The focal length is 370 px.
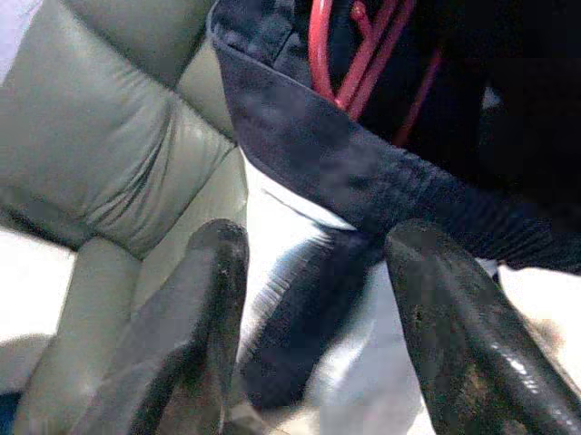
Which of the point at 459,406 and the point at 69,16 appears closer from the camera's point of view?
the point at 459,406

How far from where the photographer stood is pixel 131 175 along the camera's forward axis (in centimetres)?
101.0

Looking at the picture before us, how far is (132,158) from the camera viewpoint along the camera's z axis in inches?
39.32

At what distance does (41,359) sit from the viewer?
3.175 ft

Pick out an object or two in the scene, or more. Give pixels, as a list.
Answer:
- red hanger (359, 66)

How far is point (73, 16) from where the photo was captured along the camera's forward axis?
910 mm

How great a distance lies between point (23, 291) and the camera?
96.7cm

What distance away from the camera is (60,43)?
0.92 meters

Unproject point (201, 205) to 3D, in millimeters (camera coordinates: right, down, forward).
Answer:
(-241, -31, 974)

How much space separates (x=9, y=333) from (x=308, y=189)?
107.7cm

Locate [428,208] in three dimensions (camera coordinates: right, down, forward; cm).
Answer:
(4.1, -0.2, 11.2)

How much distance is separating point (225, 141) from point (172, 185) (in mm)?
192

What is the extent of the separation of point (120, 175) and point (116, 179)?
0.67 inches

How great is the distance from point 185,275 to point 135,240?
1108 millimetres

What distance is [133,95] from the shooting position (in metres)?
0.98

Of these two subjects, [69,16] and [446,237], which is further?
[69,16]

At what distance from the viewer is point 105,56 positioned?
37.17 inches

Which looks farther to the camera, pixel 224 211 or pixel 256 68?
pixel 224 211
